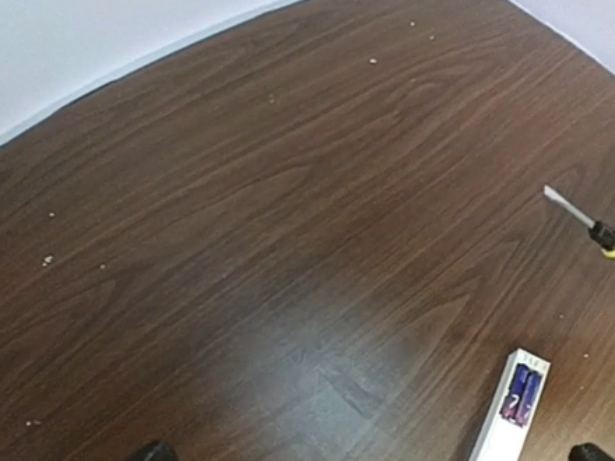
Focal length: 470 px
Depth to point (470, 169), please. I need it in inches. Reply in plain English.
The camera is separated from point (470, 169) by 17.7 inches.
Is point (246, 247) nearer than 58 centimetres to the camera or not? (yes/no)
yes
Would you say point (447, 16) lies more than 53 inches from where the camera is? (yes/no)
no
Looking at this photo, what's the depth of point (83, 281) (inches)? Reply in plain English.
Measured from the camera, point (83, 281) is 14.5 inches away.
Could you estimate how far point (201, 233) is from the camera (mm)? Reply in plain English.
Point (201, 233) sits 397 millimetres from the camera.
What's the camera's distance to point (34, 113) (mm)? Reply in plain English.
The range from the camera to point (34, 113) is 465 millimetres.
